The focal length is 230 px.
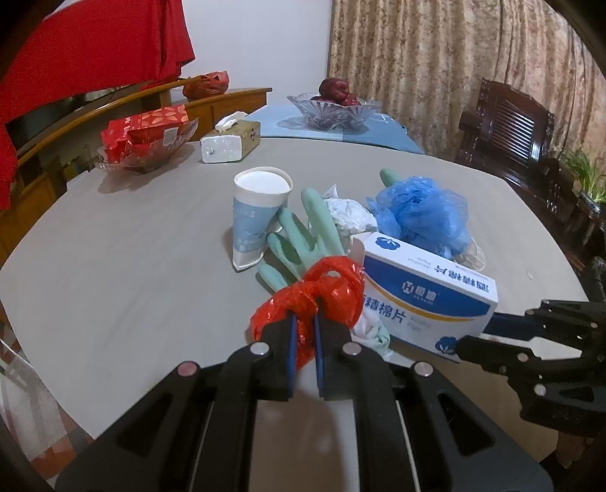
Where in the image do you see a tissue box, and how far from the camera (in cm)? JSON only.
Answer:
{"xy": [230, 142], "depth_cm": 38.0}

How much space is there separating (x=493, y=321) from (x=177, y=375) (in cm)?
18.7

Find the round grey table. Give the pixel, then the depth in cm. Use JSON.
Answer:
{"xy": [131, 245], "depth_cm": 23.5}

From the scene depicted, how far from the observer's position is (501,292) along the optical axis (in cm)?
18.7

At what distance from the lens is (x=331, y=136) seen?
52.6 centimetres

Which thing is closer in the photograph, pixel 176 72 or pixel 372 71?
pixel 176 72

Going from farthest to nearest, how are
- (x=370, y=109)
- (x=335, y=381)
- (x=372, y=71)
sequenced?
(x=372, y=71), (x=370, y=109), (x=335, y=381)

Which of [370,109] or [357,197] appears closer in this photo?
[357,197]

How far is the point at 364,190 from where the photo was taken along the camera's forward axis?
0.328m

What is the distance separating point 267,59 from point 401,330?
2.093 m

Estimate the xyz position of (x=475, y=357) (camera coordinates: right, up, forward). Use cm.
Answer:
(10.6, -6.8, 10.4)

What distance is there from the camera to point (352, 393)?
65 millimetres

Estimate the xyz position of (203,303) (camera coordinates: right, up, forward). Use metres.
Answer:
(-0.087, -0.048, 0.183)

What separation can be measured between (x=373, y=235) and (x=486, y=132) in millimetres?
1915

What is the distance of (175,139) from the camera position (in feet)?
1.184

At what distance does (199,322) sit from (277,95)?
2112mm

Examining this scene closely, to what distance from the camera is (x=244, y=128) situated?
0.405m

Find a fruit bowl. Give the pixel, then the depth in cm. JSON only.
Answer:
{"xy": [333, 109], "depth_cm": 50.2}

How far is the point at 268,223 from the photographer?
19.7 cm

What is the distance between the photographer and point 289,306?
106 mm

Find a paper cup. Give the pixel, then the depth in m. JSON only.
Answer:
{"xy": [257, 211], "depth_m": 0.183}

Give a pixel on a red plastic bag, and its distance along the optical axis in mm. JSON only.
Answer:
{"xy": [333, 287], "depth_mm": 112}

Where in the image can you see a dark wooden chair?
[506,128]
